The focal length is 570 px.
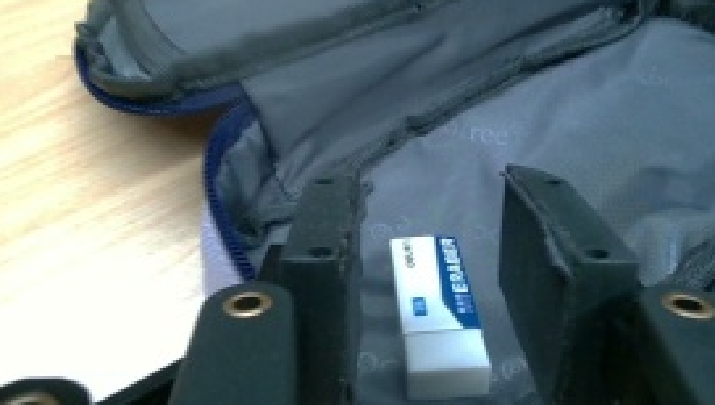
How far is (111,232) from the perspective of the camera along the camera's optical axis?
173 millimetres

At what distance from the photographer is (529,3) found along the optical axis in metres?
0.19

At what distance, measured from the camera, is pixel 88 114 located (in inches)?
7.80

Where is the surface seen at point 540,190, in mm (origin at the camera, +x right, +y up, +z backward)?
(30, 2, -92)

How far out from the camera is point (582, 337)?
7.6 cm

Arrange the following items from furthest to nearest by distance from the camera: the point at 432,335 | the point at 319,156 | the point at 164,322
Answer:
the point at 319,156 → the point at 164,322 → the point at 432,335

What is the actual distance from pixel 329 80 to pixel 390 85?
0.02 metres

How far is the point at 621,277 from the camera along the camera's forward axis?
0.07 metres

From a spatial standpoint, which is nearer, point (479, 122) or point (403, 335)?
point (403, 335)

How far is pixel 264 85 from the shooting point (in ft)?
0.53

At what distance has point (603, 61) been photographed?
208 millimetres

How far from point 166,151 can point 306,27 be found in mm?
66

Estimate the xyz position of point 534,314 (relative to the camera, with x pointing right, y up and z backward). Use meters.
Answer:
(0.027, -0.017, -0.086)

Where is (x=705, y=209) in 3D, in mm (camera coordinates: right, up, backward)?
(98, -2, -157)

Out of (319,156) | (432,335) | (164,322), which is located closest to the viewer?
(432,335)

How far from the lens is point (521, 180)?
95 millimetres

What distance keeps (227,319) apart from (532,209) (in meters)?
0.05

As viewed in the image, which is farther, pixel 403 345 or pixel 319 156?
pixel 319 156

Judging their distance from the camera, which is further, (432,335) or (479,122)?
(479,122)

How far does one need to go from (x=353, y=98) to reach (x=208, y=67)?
46 mm

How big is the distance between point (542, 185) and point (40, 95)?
18.3 cm

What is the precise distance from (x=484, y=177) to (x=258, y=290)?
0.397ft

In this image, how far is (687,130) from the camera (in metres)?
0.19
